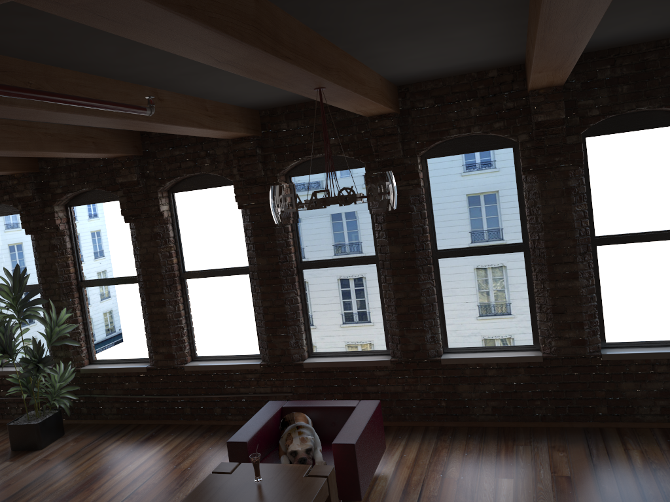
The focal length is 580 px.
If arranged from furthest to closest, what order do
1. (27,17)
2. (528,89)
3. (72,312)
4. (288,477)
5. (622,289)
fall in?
(72,312)
(622,289)
(528,89)
(288,477)
(27,17)

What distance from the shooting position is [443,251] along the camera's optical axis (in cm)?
580

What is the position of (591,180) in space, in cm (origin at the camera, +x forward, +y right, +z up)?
(536, 237, 40)

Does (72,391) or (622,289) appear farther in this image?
(72,391)

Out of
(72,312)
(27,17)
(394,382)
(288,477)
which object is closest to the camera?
(27,17)

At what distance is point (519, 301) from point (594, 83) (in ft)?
6.94

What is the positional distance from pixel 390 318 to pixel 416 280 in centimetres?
51

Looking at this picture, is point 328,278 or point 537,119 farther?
point 328,278

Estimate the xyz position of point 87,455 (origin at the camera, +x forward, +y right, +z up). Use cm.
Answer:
(616, -263, -246)

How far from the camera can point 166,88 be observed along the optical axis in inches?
172

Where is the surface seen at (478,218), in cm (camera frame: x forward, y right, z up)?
(570, 141, 6)

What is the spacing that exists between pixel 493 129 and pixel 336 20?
2.65m

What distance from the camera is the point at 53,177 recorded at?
689cm

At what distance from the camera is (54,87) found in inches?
132

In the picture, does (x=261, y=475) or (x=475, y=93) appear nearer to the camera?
(x=261, y=475)

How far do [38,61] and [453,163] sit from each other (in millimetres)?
3779

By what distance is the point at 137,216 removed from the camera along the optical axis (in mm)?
6638

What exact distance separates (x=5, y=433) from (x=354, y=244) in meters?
4.99

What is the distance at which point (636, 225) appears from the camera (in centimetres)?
529

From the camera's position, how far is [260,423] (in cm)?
489

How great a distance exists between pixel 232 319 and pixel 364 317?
1556 mm

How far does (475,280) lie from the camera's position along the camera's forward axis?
18.8 ft

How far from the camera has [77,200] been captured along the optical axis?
7.06 metres
